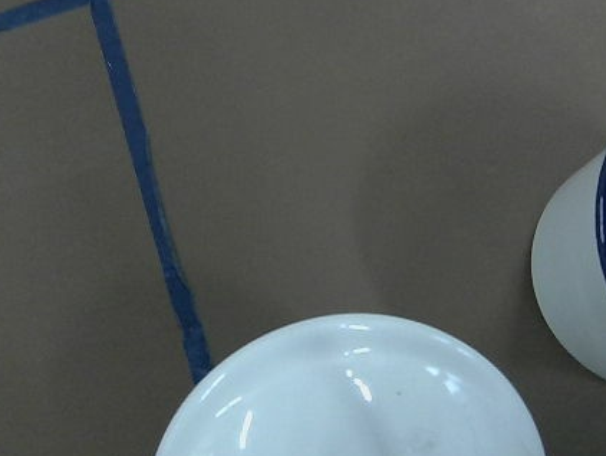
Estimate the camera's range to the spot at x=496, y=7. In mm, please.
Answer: 292 mm
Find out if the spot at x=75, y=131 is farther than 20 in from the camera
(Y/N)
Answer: N
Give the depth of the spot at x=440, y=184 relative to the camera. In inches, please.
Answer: 11.0 in
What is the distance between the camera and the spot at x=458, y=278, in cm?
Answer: 27.2 cm
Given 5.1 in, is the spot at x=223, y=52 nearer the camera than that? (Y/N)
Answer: N
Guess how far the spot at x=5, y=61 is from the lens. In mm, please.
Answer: 306 mm
